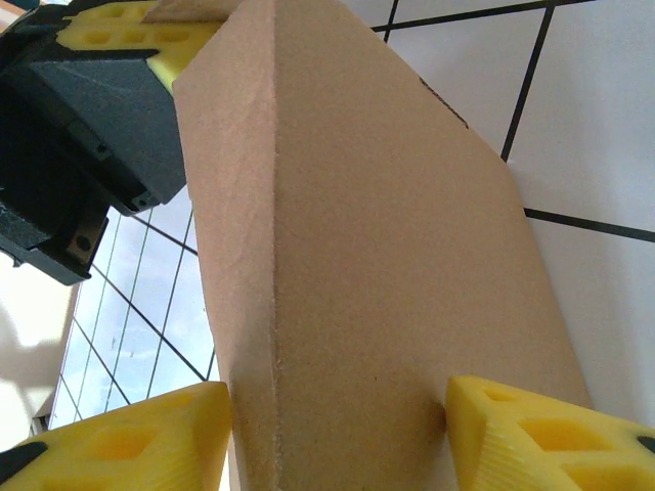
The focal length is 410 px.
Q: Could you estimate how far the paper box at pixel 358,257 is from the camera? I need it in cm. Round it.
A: ~8 centimeters
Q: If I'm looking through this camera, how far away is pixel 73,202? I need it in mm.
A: ~144 millimeters
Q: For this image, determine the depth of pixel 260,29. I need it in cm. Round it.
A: ~8 centimeters
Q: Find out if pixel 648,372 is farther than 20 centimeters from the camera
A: no
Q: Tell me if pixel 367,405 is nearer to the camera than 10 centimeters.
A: yes
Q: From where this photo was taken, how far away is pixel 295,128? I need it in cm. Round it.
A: ~8 centimeters
